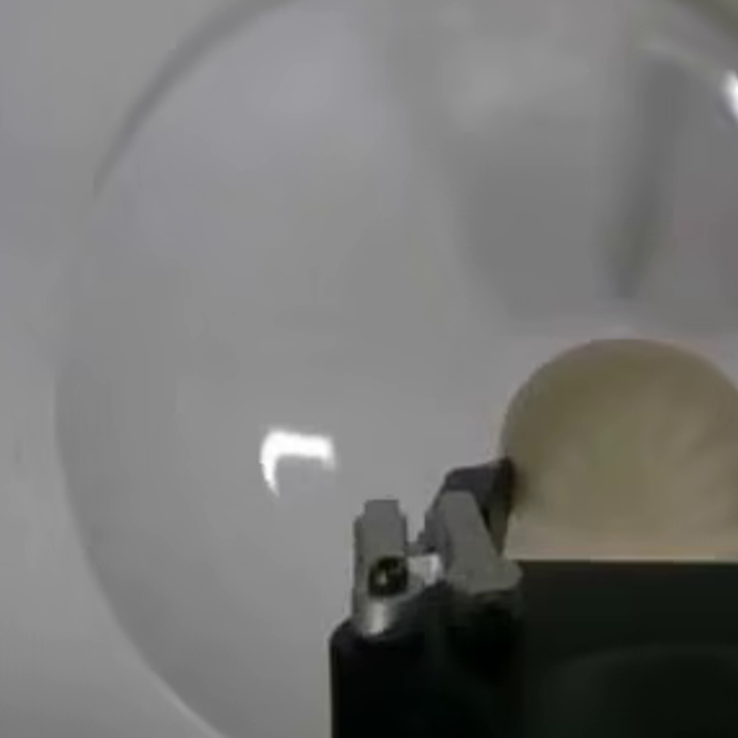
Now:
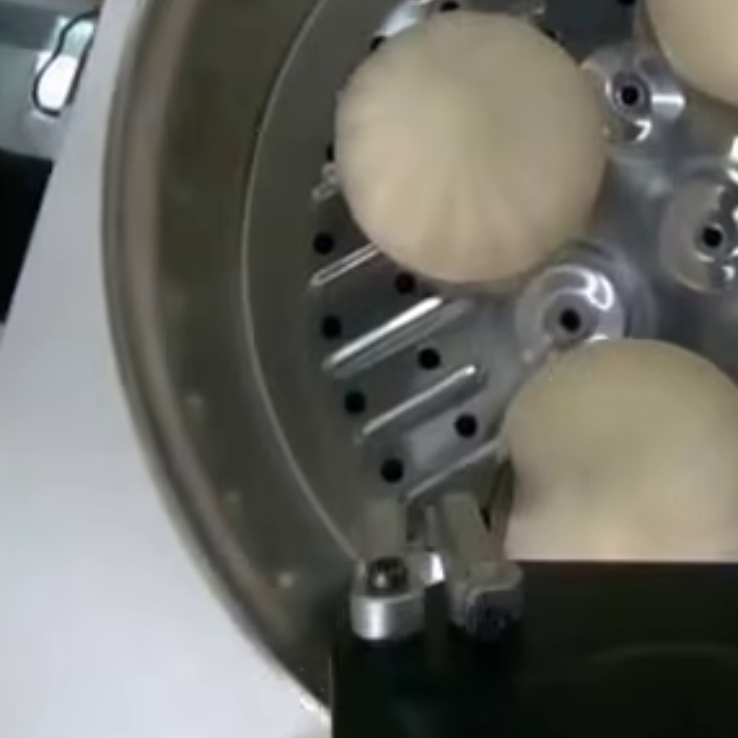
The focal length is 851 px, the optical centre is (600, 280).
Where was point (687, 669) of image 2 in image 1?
on the gripper
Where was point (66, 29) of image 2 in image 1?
out of view
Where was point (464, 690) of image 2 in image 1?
on the gripper
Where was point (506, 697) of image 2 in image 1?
on the gripper
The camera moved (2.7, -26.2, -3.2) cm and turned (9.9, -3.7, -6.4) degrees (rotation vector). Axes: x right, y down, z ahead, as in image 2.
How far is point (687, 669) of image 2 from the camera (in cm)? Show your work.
Match in image 1: it moves with the camera, so can't triangulate
Estimated depth ~ 13.6 cm
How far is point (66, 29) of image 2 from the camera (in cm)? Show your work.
Match in image 1: out of view, so can't triangulate
Estimated depth ~ 89.7 cm
